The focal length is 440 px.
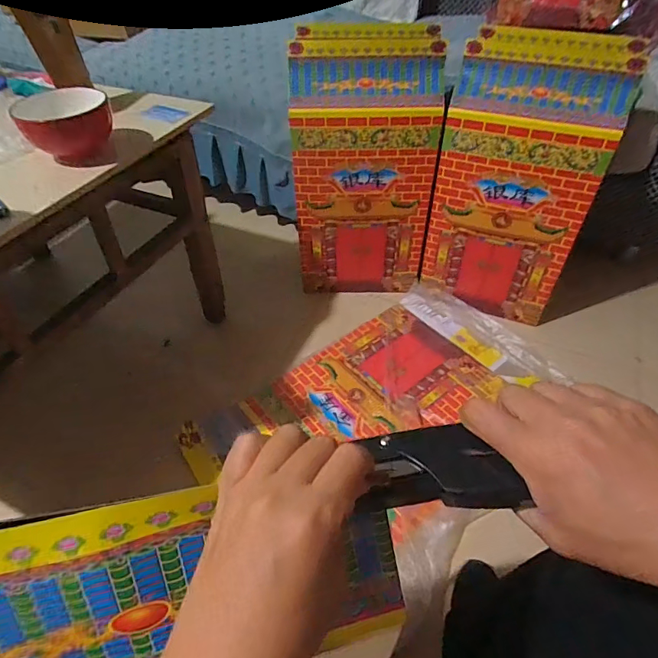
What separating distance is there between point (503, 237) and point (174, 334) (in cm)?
81.3

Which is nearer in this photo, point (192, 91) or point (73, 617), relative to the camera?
point (73, 617)

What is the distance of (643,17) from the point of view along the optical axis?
1.224m

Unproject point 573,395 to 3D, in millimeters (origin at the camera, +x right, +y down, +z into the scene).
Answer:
(147, 40, 267)

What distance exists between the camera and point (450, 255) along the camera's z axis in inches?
43.45

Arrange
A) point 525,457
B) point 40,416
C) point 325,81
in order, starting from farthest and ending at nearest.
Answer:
point 325,81 → point 40,416 → point 525,457

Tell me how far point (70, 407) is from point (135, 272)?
27.4cm

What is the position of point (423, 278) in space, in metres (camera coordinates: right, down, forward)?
(0.254, -0.135, 1.196)

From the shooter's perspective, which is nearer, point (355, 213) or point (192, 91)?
point (355, 213)

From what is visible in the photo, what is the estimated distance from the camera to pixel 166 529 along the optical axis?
0.816ft

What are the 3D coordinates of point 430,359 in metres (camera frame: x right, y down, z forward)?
(0.244, 0.074, 1.068)

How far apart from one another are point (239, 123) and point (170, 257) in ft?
1.516

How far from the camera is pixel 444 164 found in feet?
3.161

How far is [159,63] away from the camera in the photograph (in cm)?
130.2

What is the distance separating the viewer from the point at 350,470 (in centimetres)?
22.0

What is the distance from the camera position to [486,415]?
10.28 inches

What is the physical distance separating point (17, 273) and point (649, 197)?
178.6 cm

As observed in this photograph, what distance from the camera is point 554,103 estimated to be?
2.759ft

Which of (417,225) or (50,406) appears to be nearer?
(50,406)

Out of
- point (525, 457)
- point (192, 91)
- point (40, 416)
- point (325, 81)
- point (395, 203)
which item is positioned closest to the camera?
point (525, 457)

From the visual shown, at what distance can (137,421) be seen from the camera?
3.077ft

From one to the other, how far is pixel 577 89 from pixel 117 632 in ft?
3.318

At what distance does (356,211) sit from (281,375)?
0.431m
